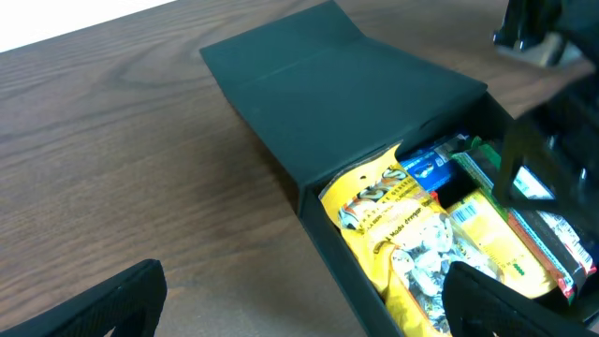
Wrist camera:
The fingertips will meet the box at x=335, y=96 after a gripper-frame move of 34 millimeters right, 4 millimeters up and 231 millimeters forward.
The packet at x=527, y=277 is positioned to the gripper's right.
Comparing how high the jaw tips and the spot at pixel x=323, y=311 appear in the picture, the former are higher.
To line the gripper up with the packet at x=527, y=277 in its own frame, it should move 179 millimeters right and 109 millimeters down.
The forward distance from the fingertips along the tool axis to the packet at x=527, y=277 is 105 millimeters.
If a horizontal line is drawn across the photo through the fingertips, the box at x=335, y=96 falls above it.
